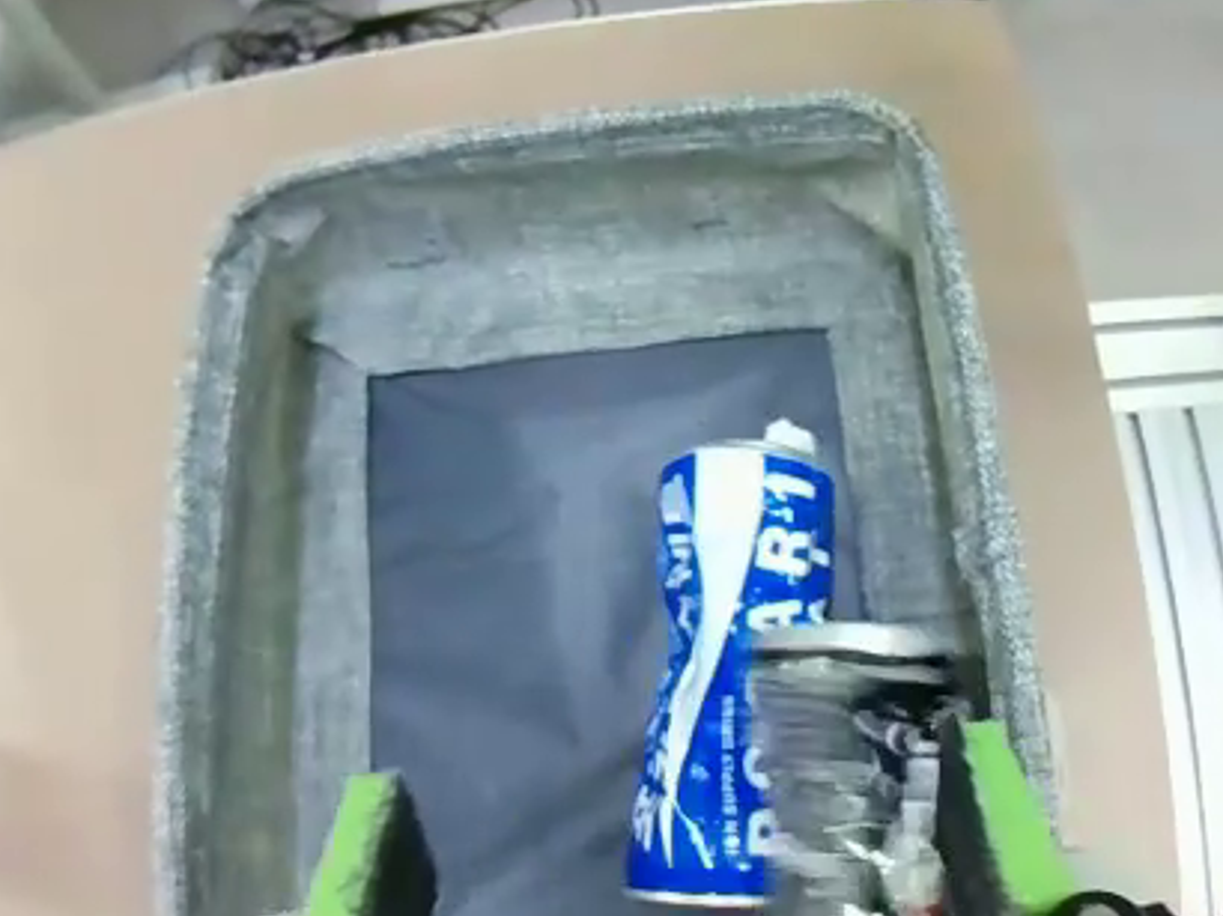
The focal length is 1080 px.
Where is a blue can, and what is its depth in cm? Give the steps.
Pixel: (744, 502)
Endpoints: (714, 906), (753, 442)
Apparent span = √((753 − 714)² + (906 − 442)²) = 466 px
True span ≈ 12.6 cm
Depth = focal length × true span ÷ apparent span = 1080 × 12.6 ÷ 466 = 29.2 cm
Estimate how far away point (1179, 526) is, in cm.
47.1
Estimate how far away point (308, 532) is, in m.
0.35
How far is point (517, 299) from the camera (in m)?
0.37
